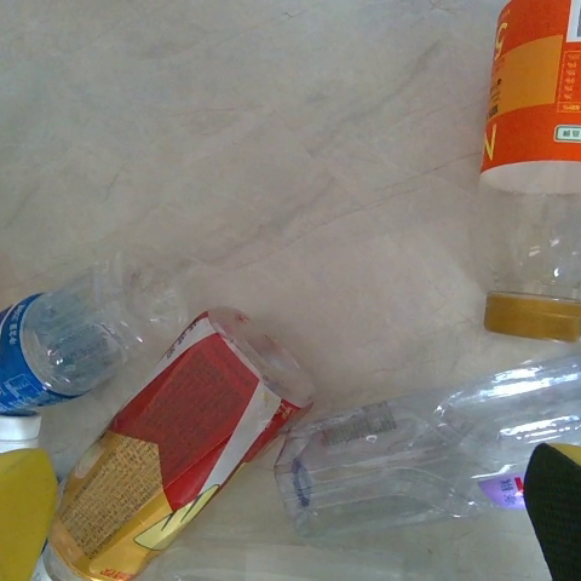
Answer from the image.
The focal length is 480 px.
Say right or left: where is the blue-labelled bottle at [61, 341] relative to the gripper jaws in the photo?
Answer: left
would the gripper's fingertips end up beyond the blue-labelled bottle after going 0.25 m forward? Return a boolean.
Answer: true
